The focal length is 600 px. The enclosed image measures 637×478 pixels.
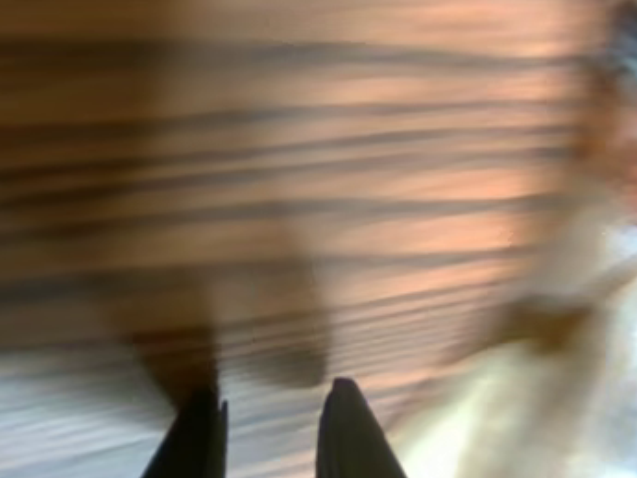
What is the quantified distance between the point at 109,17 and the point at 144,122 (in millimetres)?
12

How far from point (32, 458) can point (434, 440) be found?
0.075m

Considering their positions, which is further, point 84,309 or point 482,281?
point 482,281

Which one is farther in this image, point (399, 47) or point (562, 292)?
point (562, 292)

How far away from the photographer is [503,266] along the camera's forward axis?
0.340 ft

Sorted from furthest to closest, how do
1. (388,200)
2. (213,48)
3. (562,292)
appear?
1. (562,292)
2. (388,200)
3. (213,48)

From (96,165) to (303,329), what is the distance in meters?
0.042

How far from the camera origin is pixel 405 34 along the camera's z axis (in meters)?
0.073

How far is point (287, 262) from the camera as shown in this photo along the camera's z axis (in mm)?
85

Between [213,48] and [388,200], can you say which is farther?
[388,200]

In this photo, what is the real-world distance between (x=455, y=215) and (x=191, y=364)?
0.149 ft

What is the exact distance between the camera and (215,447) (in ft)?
0.236

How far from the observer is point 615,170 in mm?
102

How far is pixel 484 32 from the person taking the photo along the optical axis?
0.077 meters

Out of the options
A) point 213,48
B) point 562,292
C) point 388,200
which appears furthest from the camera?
point 562,292

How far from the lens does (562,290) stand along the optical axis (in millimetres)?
115

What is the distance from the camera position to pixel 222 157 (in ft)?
0.237

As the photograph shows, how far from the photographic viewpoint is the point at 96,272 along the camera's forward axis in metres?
0.074

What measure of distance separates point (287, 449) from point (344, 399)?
0.099 ft

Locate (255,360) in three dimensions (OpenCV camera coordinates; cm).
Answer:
(-1.0, 1.9, 9.3)

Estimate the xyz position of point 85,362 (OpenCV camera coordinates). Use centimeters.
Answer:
(-3.2, 1.7, 8.1)

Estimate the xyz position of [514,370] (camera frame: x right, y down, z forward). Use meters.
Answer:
(0.037, 0.025, 0.122)
